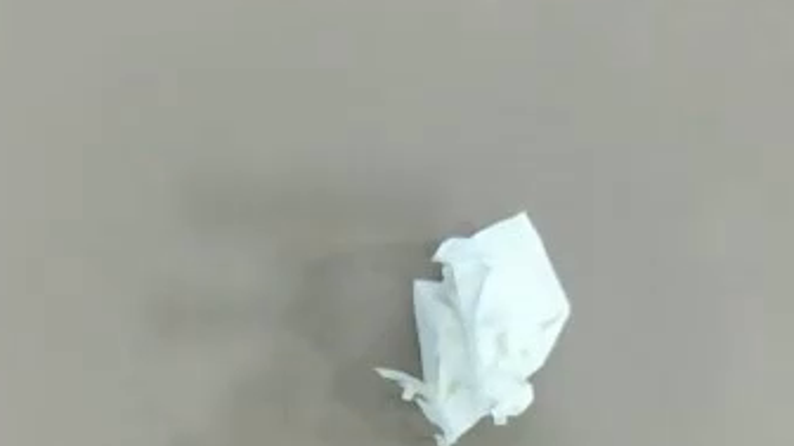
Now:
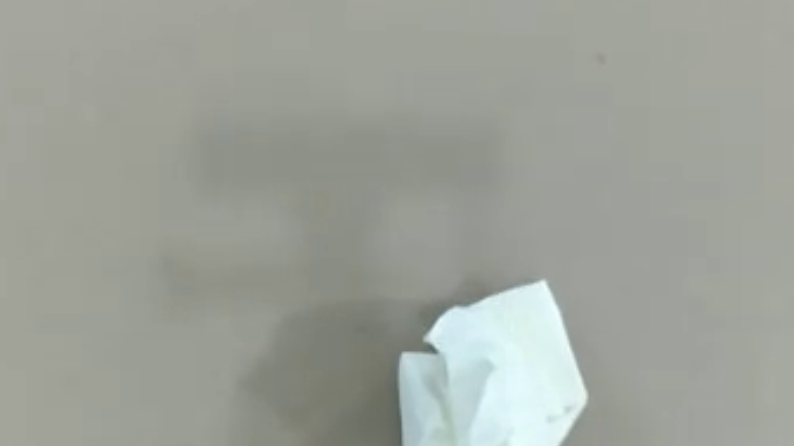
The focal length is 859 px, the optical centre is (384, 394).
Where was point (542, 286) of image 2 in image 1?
[523, 218]
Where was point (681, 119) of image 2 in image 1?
[626, 79]
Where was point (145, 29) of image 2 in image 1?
[176, 36]
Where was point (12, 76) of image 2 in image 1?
[66, 81]
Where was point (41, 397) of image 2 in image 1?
[107, 347]
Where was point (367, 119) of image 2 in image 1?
[367, 97]
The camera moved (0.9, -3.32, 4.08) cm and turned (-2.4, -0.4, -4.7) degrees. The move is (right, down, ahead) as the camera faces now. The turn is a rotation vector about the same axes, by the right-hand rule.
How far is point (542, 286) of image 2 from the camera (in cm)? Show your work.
Same point in image 1: (523, 218)
Lens distortion: small
Corrected for the turn = (523, 218) rotated by (2.4, 0.4, 4.7) degrees = (546, 192)
Parallax in y = 192 - 286 = -94 px
Pixels from centre = 192 - 394 = -202 px
Depth = (focal length * move down - pixels from centre * move ahead) / parallax = (859 * (-3.32) - (-202) * 4.08) / (-94) = (-2851.88 - (-824.16)) / (-94) = -2027.72 / (-94) = 21.6 cm
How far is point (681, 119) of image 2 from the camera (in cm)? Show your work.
Same point in image 1: (626, 79)
Lens distortion: too large to triangulate
Depth: about 22.4 cm
